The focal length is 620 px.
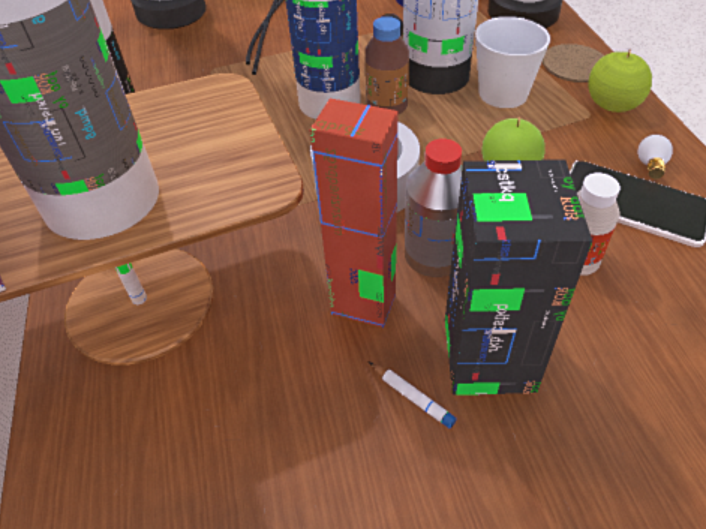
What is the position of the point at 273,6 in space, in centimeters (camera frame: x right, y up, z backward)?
(-11.6, 38.2, -90.7)

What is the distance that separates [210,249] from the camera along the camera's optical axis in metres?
0.613

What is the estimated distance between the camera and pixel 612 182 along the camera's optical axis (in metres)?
0.514

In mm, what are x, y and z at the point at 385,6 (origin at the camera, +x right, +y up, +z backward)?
(50, 388, -910)

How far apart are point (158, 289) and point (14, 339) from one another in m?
0.488

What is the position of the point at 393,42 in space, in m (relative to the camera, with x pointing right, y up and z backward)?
(0.046, 0.247, -0.673)

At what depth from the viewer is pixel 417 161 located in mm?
615

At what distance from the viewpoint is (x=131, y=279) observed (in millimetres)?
540

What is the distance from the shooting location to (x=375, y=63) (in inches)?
26.99

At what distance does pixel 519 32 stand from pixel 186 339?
52.3 cm

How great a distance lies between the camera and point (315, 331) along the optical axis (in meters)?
0.547

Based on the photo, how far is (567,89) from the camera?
0.762 metres

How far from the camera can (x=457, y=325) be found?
454 mm

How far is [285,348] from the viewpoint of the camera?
21.17 inches

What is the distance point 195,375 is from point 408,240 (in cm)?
21.6
